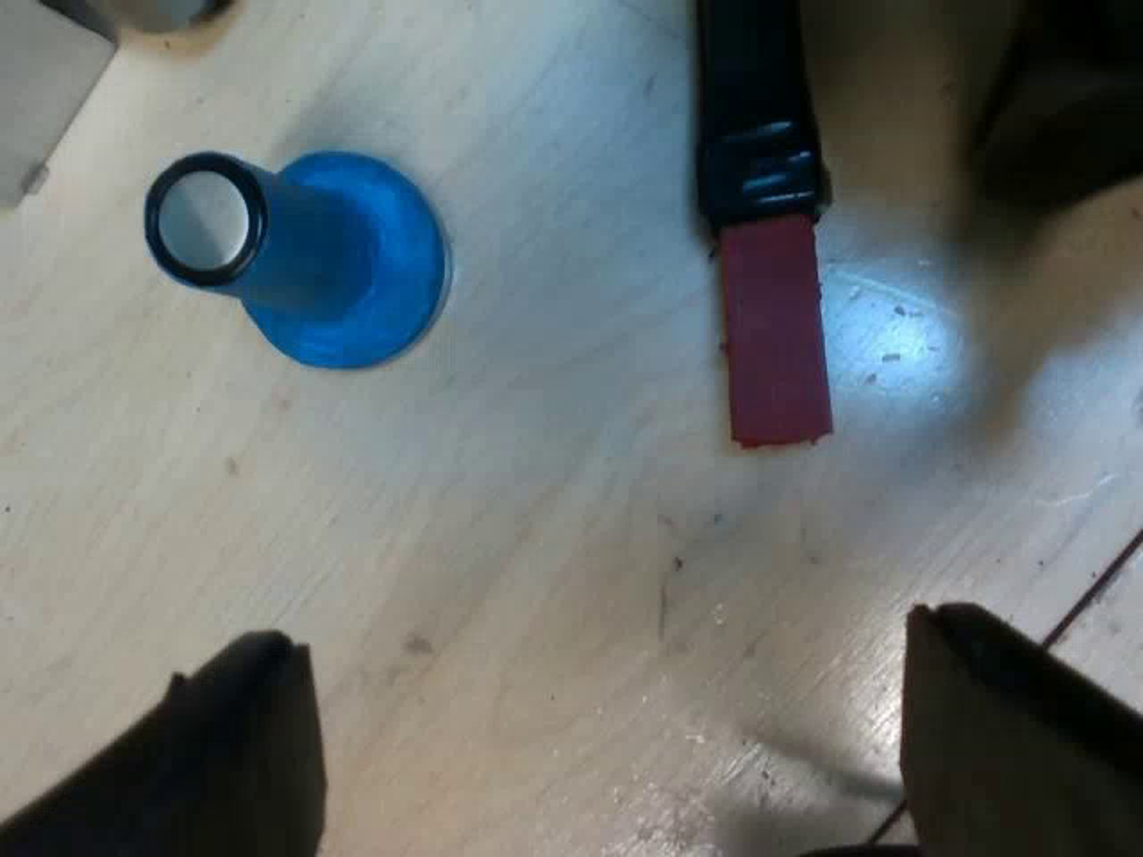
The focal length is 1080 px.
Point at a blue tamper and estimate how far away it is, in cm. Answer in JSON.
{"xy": [331, 250], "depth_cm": 22.6}
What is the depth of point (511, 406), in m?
0.26
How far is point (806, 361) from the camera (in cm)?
22.7
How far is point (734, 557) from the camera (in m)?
0.26
